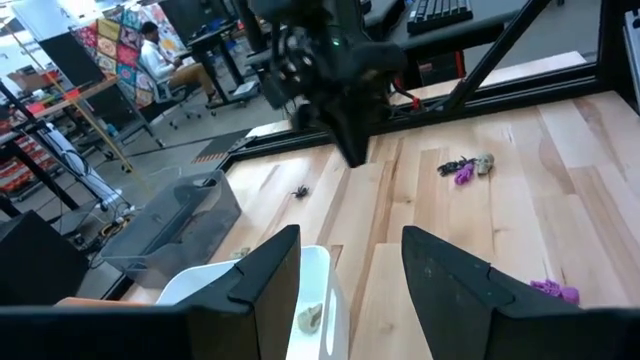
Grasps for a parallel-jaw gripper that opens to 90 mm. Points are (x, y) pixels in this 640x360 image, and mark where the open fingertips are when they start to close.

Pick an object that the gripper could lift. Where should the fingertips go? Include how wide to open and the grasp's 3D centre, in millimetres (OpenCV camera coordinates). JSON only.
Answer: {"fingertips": [[466, 162], [503, 170]], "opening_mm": 50, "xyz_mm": [218, -23, 435]}

